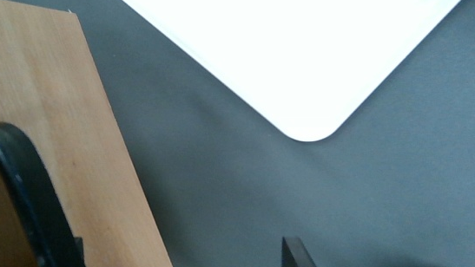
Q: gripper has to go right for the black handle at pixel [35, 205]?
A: nope
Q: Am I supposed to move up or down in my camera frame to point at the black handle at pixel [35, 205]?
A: up
